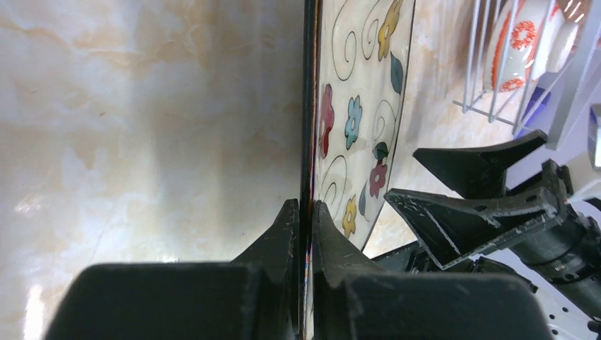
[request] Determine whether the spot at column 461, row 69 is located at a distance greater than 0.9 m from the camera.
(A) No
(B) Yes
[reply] (A) No
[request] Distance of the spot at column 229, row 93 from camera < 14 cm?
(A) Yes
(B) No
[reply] (B) No
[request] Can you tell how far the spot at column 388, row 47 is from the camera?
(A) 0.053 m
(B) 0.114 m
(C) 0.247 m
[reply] (C) 0.247 m
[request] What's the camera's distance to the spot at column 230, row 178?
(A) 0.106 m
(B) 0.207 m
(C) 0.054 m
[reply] (B) 0.207 m
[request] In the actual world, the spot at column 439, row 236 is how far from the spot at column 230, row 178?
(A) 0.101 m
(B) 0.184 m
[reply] (B) 0.184 m
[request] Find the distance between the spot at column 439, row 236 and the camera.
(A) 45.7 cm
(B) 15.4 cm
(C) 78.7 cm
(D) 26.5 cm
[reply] (D) 26.5 cm
